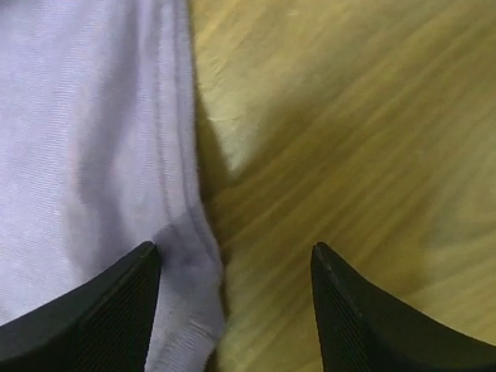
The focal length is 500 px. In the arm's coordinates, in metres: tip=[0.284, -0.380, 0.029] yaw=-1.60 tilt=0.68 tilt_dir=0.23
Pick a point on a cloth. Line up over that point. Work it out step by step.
Cloth: pixel (20, 91)
Where the gripper would land: (241, 241)
Error right in the image ≈ -0.060 m
Error up in the image ≈ 0.048 m
Image right, in the arm's axes = (cos(yaw), sin(yaw)) = (cos(-1.60), sin(-1.60)) = (-0.029, -1.000)
Image up, in the arm's axes = (-sin(yaw), cos(yaw)) = (1.000, -0.029)
Move = error right * image right + error up * image up = -0.060 * (-0.029, -1.000) + 0.048 * (1.000, -0.029) = (0.050, 0.059) m
New position = tip + move = (0.284, -0.380) + (0.050, 0.059) = (0.334, -0.321) m
Length of the move = sqrt(0.050^2 + 0.059^2) = 0.077 m
Lined up already (within 0.02 m)? 0.077 >= 0.02, so no
